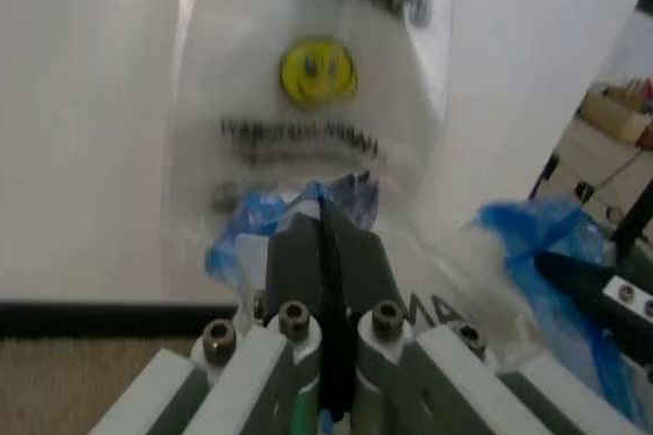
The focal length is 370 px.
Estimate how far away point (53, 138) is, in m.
0.406
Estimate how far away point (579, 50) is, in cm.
56.8
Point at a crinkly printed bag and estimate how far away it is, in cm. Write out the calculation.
Position in the image: (312, 51)
Endpoints: (174, 94), (444, 94)
Size in the image = 444 - 174 = 270 px
Actual size ≈ 30.1 cm
Distance from the camera = focal length × actual size / size in the image = 370 × 30.1 / 270 = 41.2 cm
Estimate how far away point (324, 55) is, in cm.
41.0
